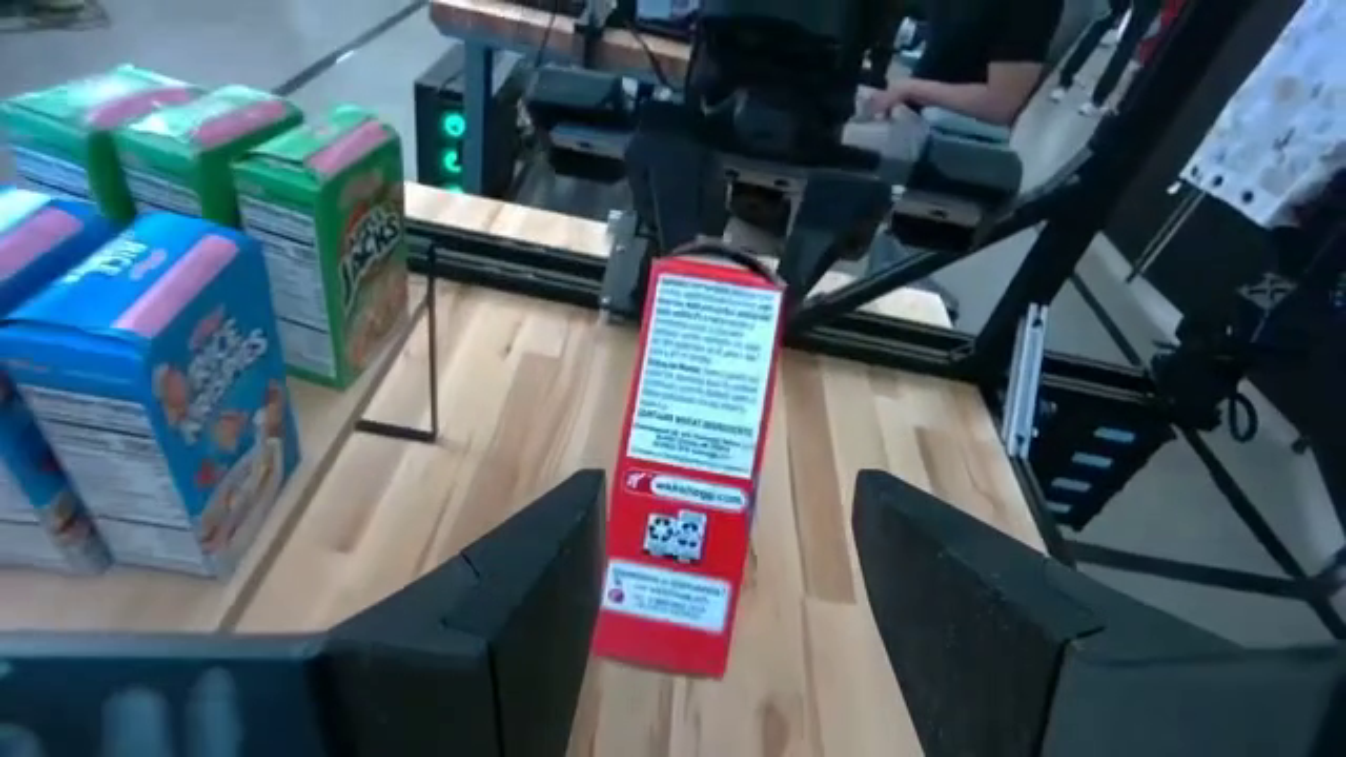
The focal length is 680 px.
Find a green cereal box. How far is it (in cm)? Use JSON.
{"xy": [320, 177], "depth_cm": 29.4}
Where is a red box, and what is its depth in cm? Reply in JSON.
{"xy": [703, 293], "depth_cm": 17.8}
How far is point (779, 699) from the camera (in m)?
0.438
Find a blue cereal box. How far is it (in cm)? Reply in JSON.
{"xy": [141, 358], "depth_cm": 20.1}
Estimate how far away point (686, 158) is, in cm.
24.2
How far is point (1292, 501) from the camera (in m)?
2.195
